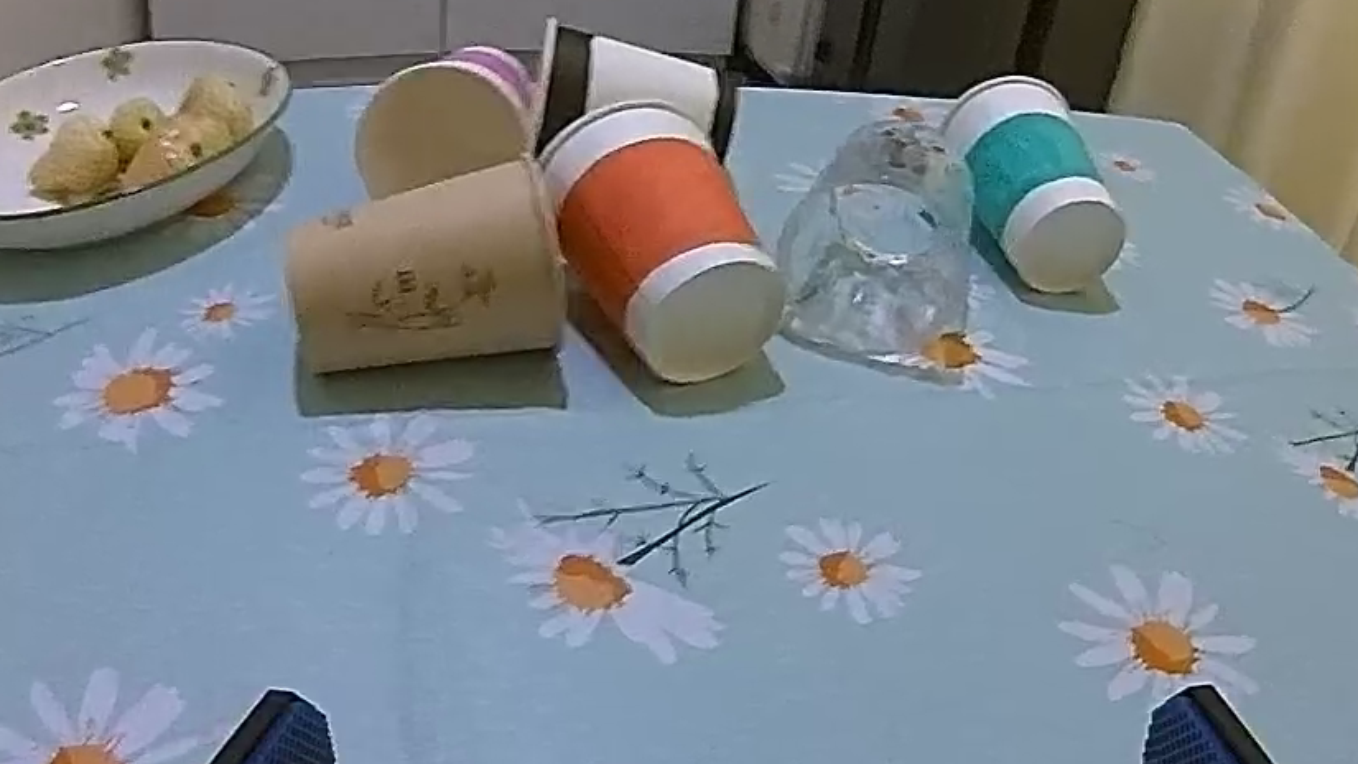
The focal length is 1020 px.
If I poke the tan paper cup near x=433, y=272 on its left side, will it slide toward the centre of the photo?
yes
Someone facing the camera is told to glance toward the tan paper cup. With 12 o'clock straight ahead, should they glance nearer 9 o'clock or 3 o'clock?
3 o'clock
